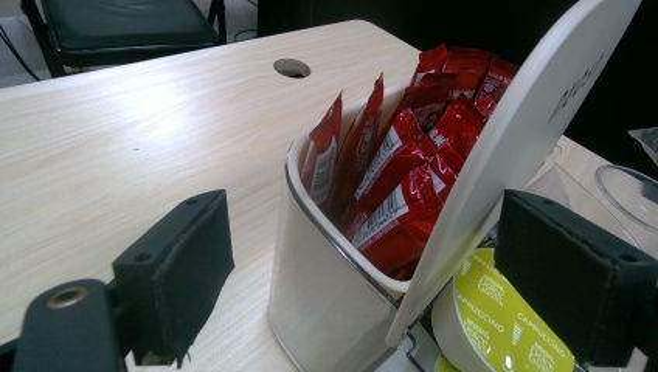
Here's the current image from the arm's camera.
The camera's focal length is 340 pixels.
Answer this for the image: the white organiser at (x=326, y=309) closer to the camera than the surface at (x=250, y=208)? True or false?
true
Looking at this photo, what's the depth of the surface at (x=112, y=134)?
11.7 in
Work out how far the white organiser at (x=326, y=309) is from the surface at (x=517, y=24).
37.0 in
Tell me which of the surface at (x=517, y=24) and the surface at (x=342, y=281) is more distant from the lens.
the surface at (x=517, y=24)
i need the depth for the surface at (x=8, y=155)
10.2 in
